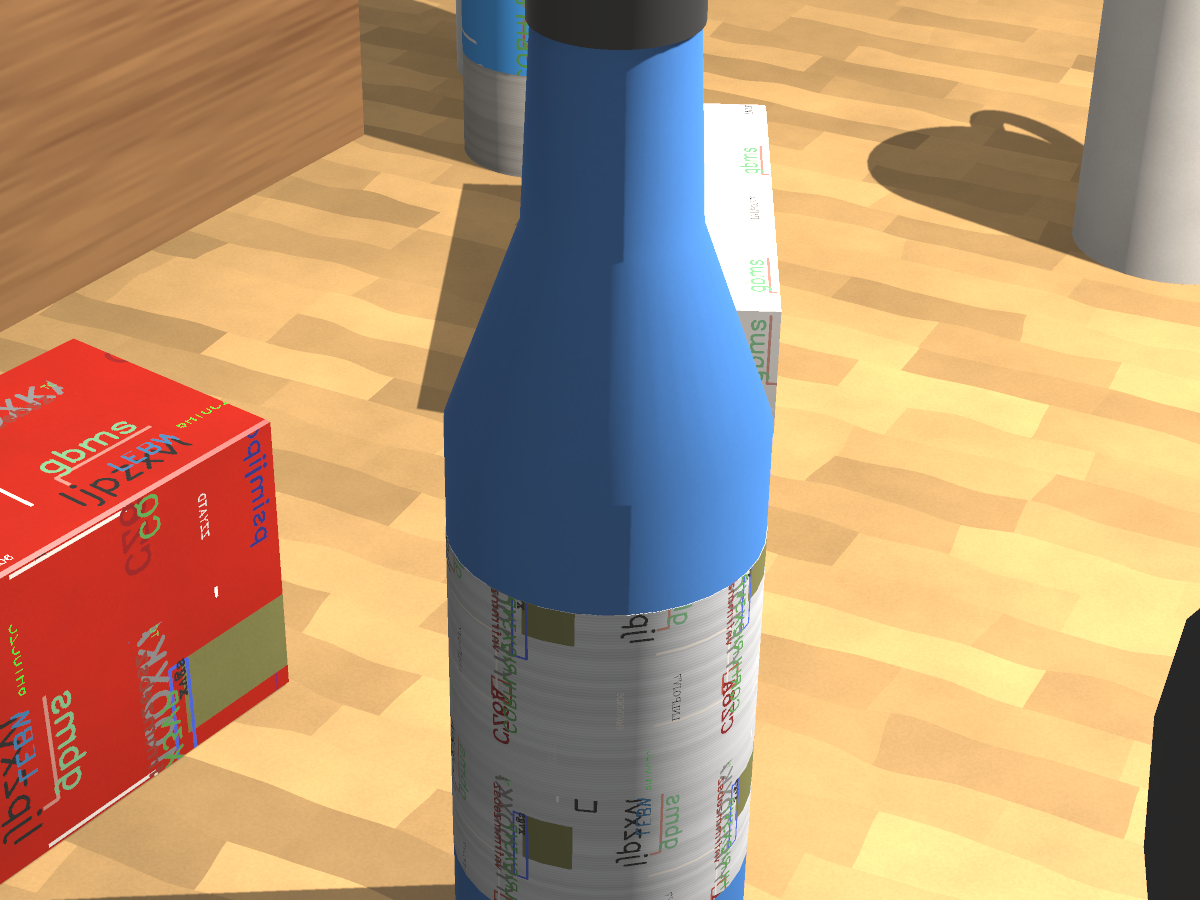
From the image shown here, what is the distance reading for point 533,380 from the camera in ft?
1.25

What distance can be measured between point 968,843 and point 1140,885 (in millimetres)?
39

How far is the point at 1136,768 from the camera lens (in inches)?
21.31

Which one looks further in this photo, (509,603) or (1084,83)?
(1084,83)

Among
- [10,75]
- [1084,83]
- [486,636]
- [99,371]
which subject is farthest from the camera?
[1084,83]

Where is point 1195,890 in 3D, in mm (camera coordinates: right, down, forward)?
(91, 68, 344)

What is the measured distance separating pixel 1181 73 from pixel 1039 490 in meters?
0.17

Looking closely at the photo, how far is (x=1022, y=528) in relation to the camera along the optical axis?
0.63 meters

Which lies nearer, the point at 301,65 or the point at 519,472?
the point at 519,472

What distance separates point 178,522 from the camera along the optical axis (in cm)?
51.0

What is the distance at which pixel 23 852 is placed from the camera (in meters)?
0.50

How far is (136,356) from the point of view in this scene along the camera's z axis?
70.9cm

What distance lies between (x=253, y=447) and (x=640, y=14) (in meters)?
0.20

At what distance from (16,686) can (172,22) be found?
33.0 cm

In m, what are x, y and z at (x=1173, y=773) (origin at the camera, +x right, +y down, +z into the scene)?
(0.090, 0.051, 0.352)

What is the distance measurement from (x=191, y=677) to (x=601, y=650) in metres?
0.17

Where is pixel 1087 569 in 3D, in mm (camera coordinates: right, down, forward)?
(133, 33, 614)

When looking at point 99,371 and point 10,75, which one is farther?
point 10,75

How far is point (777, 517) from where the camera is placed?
63.4 centimetres

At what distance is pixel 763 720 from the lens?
1.821 ft

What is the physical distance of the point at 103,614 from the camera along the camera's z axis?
49.9 centimetres

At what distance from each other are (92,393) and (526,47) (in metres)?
0.32

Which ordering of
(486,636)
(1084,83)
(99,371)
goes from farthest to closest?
(1084,83) > (99,371) > (486,636)
